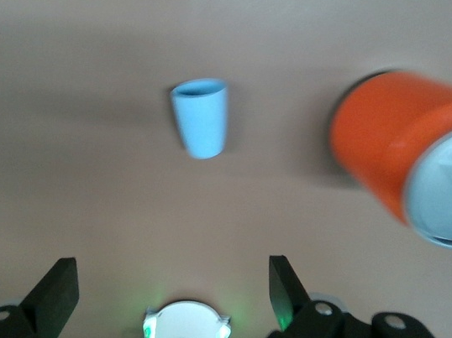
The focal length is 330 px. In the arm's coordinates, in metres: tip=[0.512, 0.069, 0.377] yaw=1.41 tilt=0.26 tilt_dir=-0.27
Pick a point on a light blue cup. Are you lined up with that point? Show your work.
Light blue cup: pixel (199, 100)
Where the gripper would land: (191, 102)
Error right in the image ≈ 0.012 m
Error up in the image ≈ 0.004 m
Image right, in the arm's axes = (cos(yaw), sin(yaw)) = (cos(1.41), sin(1.41)) = (0.160, 0.987)
Image up, in the arm's axes = (-sin(yaw), cos(yaw)) = (-0.987, 0.160)
Move = error right · image right + error up · image up = 0.012 · (0.160, 0.987) + 0.004 · (-0.987, 0.160) = (-0.002, 0.012) m
Goal = tip + move = (0.512, 0.069) + (-0.002, 0.012) = (0.510, 0.081) m
Length of the move = √((-0.002)² + 0.012²) = 0.012 m
Lined up (within 0.02 m)? 0.012 < 0.02, so yes
